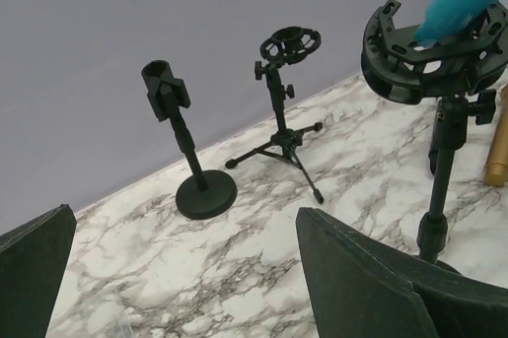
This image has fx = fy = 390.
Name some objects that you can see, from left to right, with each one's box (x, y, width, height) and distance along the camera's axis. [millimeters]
1. black ring stand: [141, 60, 97, 160], 664 mm
2. black tripod stand: [226, 27, 98, 177], 608 mm

